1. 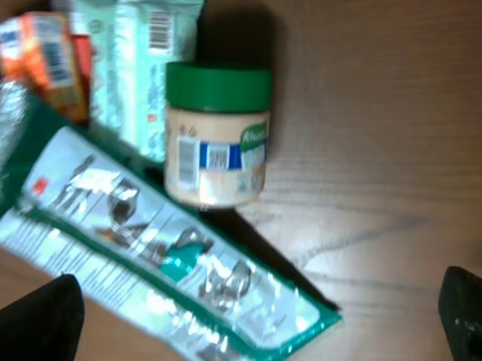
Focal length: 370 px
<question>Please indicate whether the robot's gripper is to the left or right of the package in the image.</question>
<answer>Right.</answer>
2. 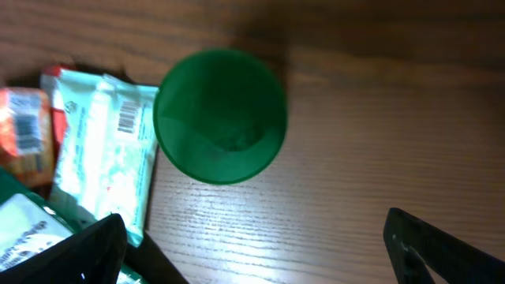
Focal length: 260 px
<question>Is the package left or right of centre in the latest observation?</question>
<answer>Left.</answer>
